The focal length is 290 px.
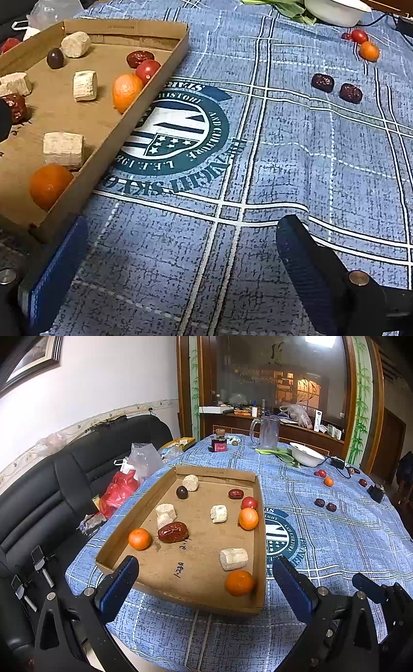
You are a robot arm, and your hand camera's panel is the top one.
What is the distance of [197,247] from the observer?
0.175m

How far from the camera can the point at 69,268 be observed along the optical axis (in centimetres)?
8.5

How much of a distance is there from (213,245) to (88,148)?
5.03 inches

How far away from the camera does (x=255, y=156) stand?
22.5 centimetres

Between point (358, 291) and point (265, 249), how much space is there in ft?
0.333

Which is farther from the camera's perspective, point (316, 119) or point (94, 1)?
point (94, 1)

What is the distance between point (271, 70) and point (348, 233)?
0.221 m

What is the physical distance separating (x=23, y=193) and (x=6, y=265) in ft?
0.195

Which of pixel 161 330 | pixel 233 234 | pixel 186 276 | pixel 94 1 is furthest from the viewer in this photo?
pixel 94 1

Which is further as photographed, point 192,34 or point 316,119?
point 192,34

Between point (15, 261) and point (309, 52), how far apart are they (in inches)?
15.54

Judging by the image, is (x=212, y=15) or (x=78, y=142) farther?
(x=212, y=15)

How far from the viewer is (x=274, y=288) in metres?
0.152

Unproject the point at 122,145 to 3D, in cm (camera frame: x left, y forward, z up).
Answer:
(6.7, 22.3, 1.7)

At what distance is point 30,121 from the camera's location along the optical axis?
237 mm

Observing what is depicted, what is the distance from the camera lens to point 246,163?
0.725ft

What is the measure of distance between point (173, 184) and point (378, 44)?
0.449 m

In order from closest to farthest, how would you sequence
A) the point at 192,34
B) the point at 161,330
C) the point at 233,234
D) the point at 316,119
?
the point at 161,330
the point at 233,234
the point at 316,119
the point at 192,34

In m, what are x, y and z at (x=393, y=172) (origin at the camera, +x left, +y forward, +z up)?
(-0.167, 0.221, -0.008)

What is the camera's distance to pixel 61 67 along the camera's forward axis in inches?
12.22

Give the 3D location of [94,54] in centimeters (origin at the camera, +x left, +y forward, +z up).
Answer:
(14.6, 34.0, 14.8)

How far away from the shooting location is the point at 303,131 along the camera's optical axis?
0.255 metres

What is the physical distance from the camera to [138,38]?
35.3 cm
